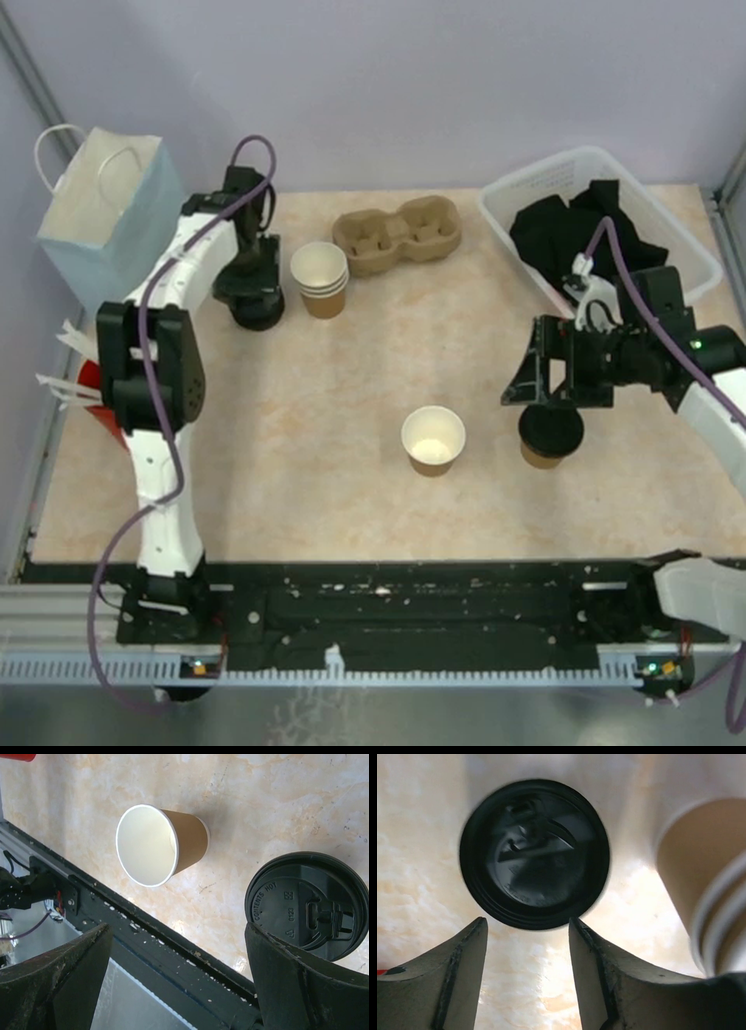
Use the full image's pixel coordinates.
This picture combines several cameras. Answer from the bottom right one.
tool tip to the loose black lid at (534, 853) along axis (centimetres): 3.8
